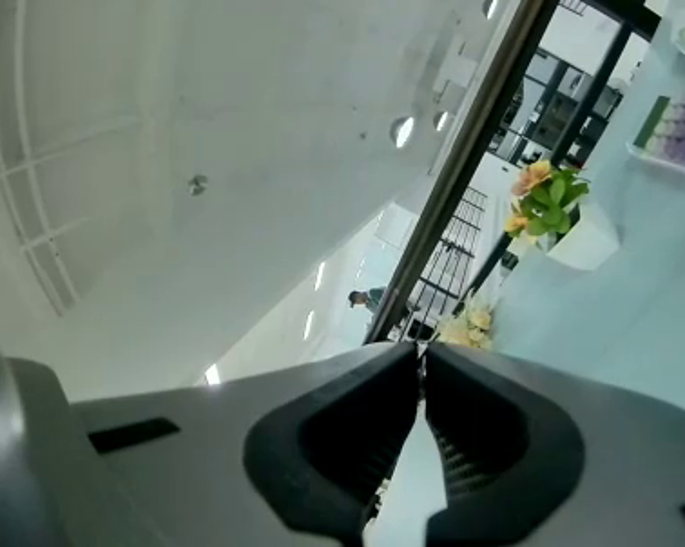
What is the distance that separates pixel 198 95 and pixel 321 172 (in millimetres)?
2113

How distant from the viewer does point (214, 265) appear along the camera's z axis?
3.006 metres

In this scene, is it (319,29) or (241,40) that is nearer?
(241,40)

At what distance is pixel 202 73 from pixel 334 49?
5.741ft

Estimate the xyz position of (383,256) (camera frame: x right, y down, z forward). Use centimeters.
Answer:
(87.5, -36.5, 601.5)

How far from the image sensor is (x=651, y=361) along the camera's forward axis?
4.79 inches

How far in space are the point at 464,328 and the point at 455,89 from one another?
5.939 m

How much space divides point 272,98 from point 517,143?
5.434 meters

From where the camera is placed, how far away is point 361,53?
3.179 m

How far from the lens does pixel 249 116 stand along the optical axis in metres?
2.753

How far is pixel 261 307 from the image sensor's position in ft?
10.757

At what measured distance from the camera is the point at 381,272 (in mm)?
6079

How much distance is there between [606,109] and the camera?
3.297 metres

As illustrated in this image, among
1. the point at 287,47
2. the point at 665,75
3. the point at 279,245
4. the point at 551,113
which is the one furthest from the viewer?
the point at 551,113

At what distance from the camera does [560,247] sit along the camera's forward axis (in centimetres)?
23.6

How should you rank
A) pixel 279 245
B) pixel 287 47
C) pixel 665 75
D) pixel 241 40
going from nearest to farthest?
pixel 665 75 → pixel 241 40 → pixel 287 47 → pixel 279 245

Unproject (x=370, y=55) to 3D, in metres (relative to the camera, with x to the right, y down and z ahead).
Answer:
(0.228, -3.207, 3.301)

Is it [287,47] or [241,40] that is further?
[287,47]

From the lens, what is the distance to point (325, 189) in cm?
416.6

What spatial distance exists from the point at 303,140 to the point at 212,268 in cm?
197.8

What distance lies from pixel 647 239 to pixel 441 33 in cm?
604.3

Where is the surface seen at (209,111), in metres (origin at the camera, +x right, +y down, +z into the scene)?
(-1.396, -1.482, 2.413)
